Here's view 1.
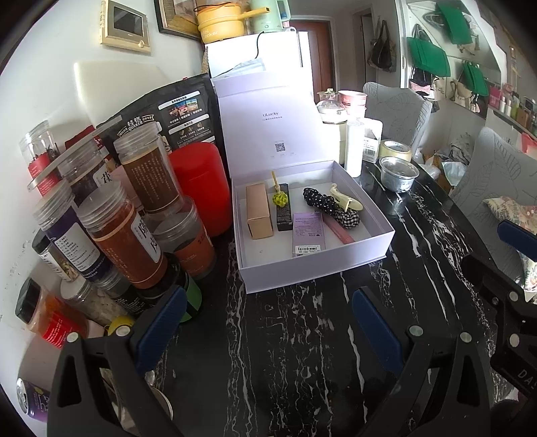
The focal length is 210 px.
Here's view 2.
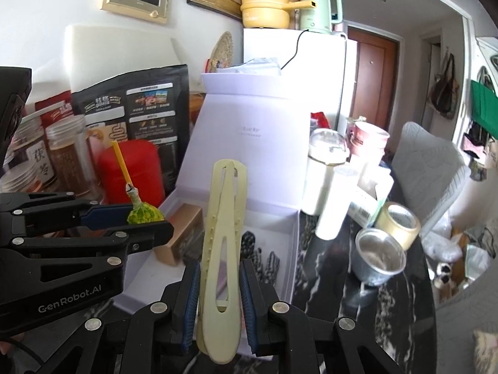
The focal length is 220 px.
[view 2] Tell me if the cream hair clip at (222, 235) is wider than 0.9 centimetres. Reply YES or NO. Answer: YES
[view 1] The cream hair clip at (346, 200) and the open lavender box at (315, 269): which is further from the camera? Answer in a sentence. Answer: Between the cream hair clip at (346, 200) and the open lavender box at (315, 269), the more distant from the lens is the cream hair clip.
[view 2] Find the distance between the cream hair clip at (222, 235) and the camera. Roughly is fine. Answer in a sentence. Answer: Along the camera's viewing axis, the cream hair clip at (222, 235) is 12 centimetres out.
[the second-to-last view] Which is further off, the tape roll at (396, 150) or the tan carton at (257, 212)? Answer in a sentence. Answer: Between the tape roll at (396, 150) and the tan carton at (257, 212), the one lying at greater depth is the tape roll.
